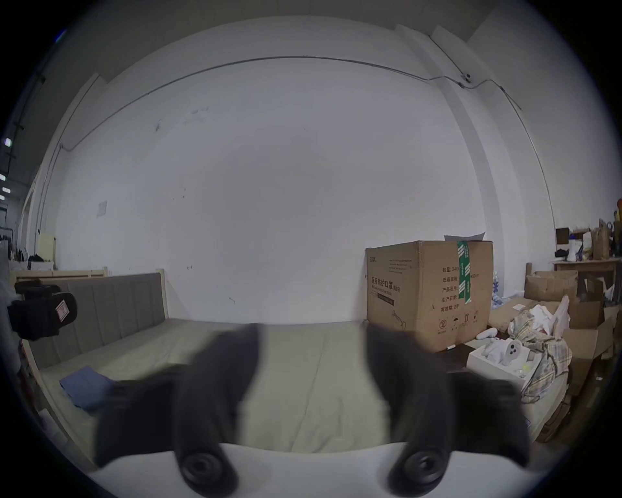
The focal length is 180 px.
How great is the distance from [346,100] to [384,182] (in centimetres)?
89.3

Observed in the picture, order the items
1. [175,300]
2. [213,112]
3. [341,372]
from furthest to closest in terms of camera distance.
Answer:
[213,112] > [175,300] > [341,372]

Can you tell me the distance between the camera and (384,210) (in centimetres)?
127.1

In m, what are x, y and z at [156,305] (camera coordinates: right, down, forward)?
(-1.109, 0.407, 0.977)

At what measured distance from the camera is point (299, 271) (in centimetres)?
120.7

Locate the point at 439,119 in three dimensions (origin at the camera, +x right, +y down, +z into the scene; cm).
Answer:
(144.6, -146.2, 139.1)

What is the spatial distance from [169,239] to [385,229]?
163.6cm

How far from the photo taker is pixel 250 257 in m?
1.189

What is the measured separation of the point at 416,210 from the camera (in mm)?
1291

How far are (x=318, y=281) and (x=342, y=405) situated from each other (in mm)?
847

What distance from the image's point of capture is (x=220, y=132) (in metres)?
1.220

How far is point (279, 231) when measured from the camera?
3.976 feet

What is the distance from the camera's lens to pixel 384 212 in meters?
1.271

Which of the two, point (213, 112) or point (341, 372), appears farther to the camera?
point (213, 112)

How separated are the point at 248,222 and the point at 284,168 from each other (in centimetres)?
46.6

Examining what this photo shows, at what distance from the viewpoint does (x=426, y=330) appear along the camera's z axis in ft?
2.001

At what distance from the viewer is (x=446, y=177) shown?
1.336 metres

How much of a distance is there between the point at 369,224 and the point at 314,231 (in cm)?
39.8

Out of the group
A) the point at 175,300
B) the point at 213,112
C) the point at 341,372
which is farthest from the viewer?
the point at 213,112

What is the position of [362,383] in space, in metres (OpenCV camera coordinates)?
(0.176, 0.458, 0.503)

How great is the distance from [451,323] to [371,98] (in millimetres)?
1944

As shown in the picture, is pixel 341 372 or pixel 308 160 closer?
pixel 341 372

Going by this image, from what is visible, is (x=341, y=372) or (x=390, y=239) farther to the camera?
(x=390, y=239)
